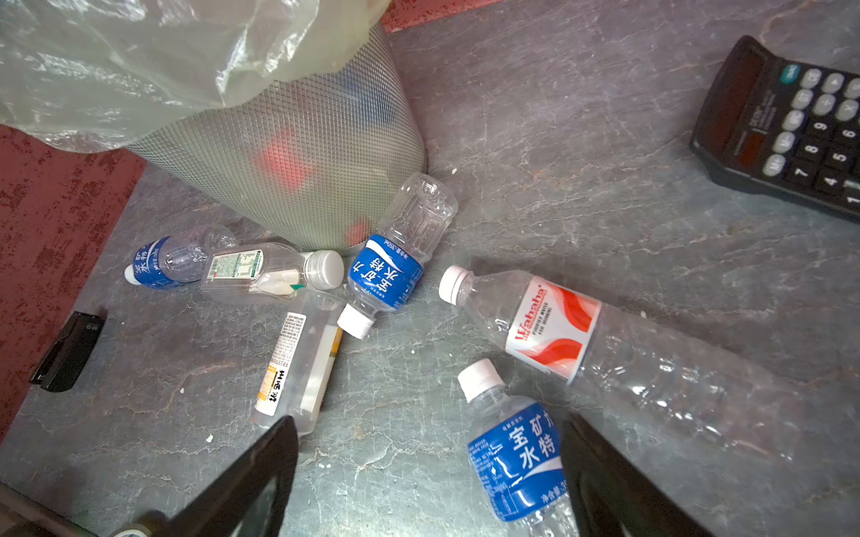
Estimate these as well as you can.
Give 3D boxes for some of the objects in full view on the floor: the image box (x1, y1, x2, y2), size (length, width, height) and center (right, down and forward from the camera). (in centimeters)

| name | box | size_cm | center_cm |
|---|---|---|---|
| clear plastic bottle | [338, 173, 457, 339] | [15.7, 4.9, 6.5] | [-2.6, -0.5, 30.1] |
| blue label plastic bottle | [349, 234, 423, 309] | [4.9, 4.7, 6.5] | [-3.4, 1.0, 29.8] |

